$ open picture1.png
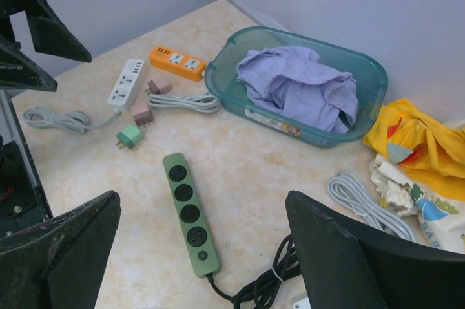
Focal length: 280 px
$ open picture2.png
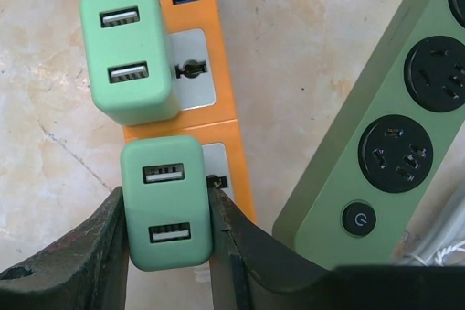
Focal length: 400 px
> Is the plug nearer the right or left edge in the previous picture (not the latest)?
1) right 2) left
2)
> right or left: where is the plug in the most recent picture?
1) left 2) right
1)
